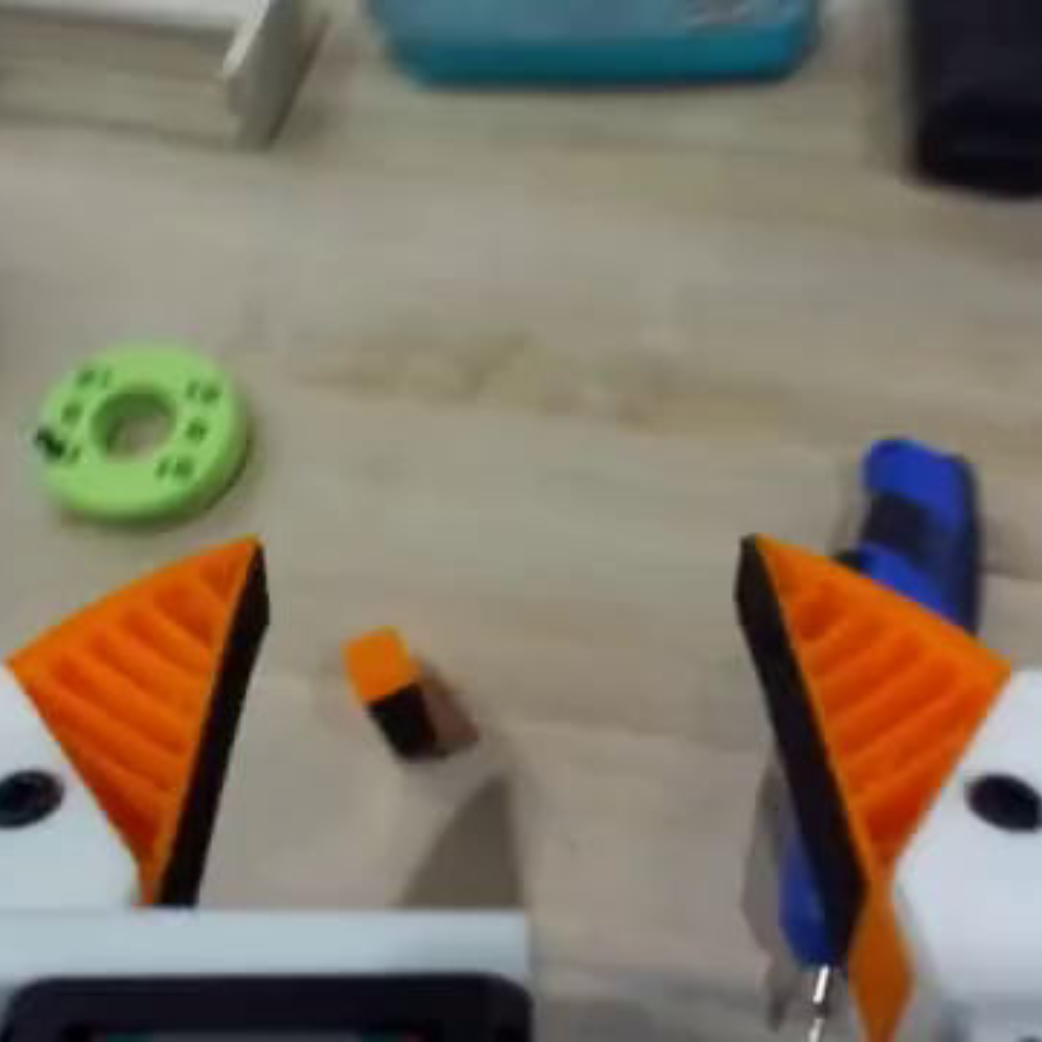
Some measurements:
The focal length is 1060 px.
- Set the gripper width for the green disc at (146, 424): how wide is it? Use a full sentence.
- For the green disc at (146, 424), the width is 90 mm.
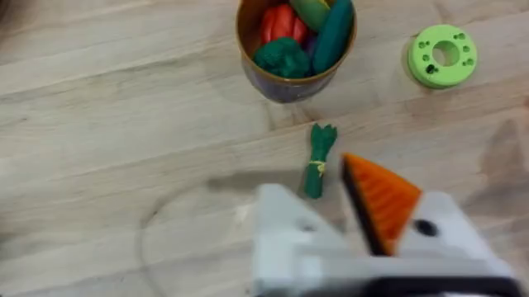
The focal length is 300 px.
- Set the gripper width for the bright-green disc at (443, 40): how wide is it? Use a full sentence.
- For the bright-green disc at (443, 40), the width is 91 mm.
